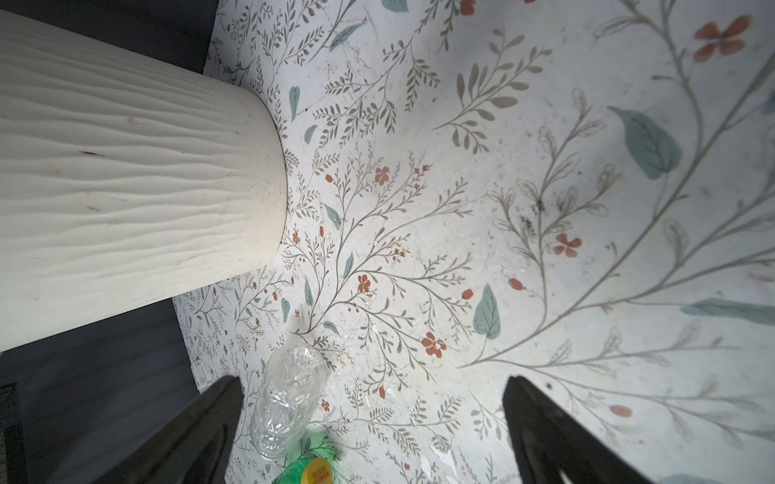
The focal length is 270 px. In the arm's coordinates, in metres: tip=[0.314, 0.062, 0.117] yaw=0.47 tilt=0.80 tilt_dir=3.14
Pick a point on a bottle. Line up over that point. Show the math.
Bottle: pixel (294, 375)
Spot straight below the gripper: (483, 303)
Gap right in the image ~ -0.171 m
Gap up in the image ~ -0.105 m
Image right, in the arm's axes = (cos(yaw), sin(yaw)) = (cos(0.47), sin(0.47)) = (0.892, 0.453)
Image up, in the arm's axes = (-sin(yaw), cos(yaw)) = (-0.453, 0.892)
Move = gap right * image right + gap up * image up = -0.171 * (0.892, 0.453) + (-0.105) * (-0.453, 0.892) = (-0.105, -0.171) m
Goal = tip + move = (0.314, 0.062) + (-0.105, -0.171) = (0.209, -0.109) m
Length of the move = sqrt((-0.105)**2 + (-0.171)**2) = 0.201 m
Lined up before moving (within 0.02 m)? 0.201 >= 0.02, so no
